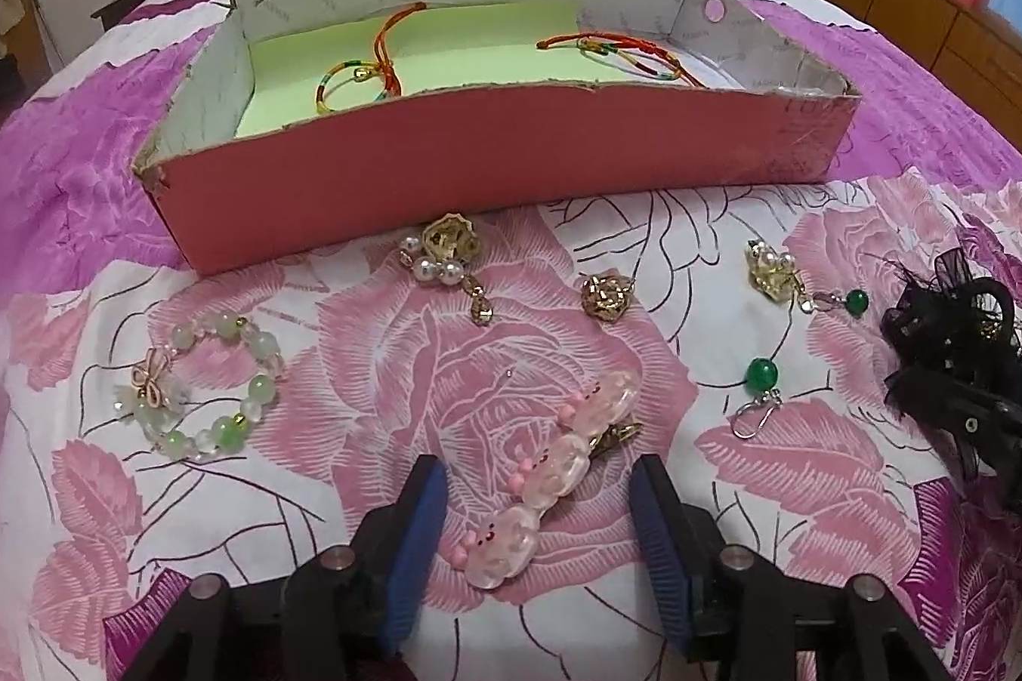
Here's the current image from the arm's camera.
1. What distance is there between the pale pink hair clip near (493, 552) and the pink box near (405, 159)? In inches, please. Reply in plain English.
The pale pink hair clip near (493, 552) and the pink box near (405, 159) sit about 4 in from each other.
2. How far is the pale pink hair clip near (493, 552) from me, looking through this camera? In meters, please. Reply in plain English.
The pale pink hair clip near (493, 552) lies at roughly 0.09 m from the camera.
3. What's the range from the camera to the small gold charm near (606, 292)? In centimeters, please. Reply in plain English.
Measured from the camera, the small gold charm near (606, 292) is 13 cm away.
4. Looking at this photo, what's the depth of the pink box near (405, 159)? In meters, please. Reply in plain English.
The pink box near (405, 159) appears at a camera distance of 0.11 m.
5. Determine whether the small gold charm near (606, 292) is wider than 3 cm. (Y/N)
N
